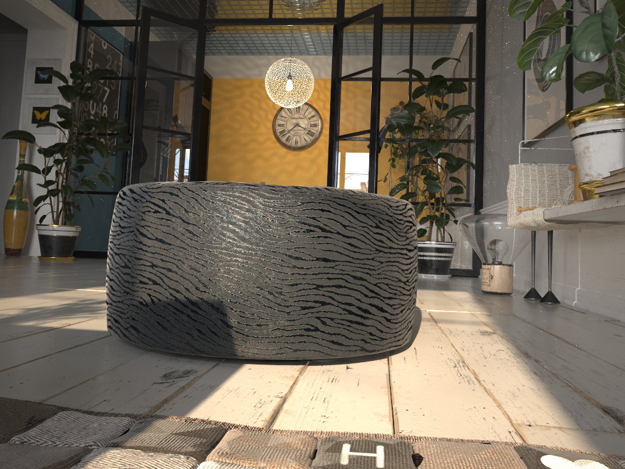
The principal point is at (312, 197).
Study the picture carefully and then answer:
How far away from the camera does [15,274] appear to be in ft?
9.38

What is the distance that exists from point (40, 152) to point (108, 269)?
3.92m

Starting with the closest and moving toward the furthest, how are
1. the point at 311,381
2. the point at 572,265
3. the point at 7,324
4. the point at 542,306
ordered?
the point at 311,381 < the point at 7,324 < the point at 542,306 < the point at 572,265

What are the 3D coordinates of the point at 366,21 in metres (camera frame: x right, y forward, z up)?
(0.48, 4.79, 1.56)

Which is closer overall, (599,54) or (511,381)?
(511,381)

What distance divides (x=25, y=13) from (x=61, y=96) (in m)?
0.79

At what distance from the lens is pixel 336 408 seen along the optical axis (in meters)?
0.77

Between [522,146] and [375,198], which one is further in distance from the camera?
[522,146]

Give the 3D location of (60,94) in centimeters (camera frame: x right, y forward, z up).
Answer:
(-245, 526, 100)

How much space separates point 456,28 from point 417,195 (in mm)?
1595

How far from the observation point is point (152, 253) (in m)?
1.02

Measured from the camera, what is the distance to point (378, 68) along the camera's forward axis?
4594mm

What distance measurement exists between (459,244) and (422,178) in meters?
0.68

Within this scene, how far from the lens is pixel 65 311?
62.3 inches

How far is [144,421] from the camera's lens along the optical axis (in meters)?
0.61

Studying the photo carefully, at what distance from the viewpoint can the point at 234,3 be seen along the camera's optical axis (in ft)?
17.3

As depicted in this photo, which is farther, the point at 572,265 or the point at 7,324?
the point at 572,265

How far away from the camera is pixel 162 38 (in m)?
5.01

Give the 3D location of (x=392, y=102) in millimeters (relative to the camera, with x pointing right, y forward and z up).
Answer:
(744, 5007, 877)

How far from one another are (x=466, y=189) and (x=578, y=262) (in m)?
2.44

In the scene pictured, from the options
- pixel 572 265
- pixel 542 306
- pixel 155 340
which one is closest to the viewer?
pixel 155 340

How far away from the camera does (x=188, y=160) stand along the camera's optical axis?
513 centimetres

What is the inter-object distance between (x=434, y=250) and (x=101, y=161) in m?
3.30
